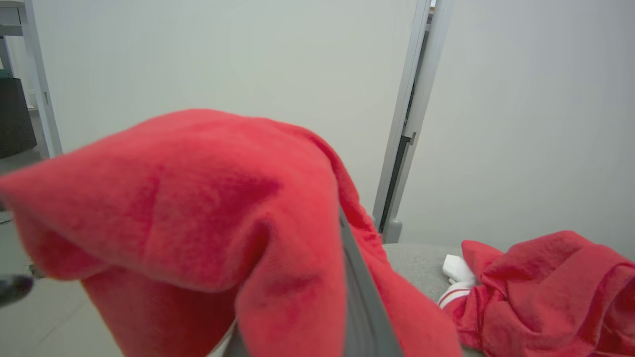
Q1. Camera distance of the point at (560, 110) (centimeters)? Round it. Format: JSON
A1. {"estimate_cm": 57}

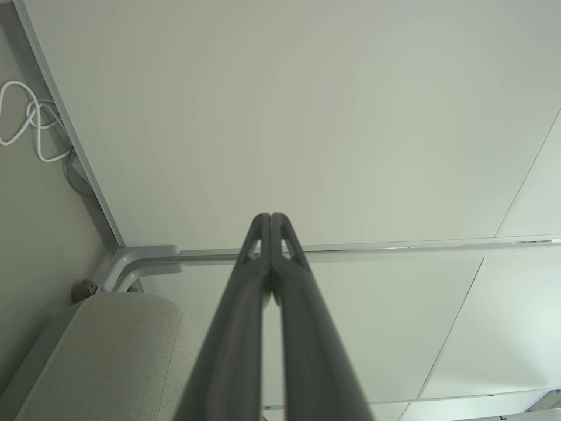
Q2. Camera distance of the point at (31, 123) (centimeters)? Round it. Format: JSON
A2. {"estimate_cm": 62}

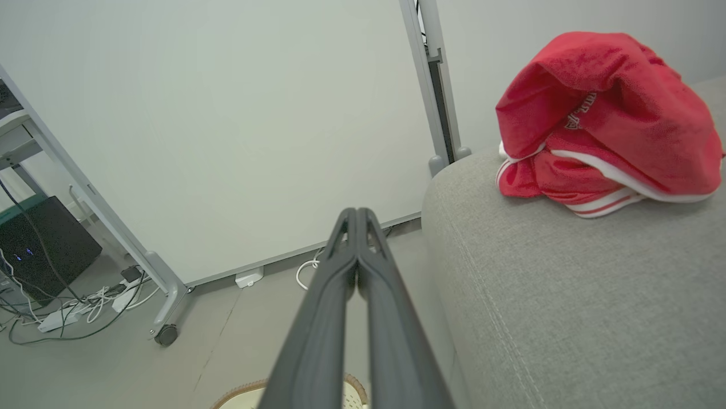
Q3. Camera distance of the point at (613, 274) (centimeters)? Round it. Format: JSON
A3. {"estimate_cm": 21}

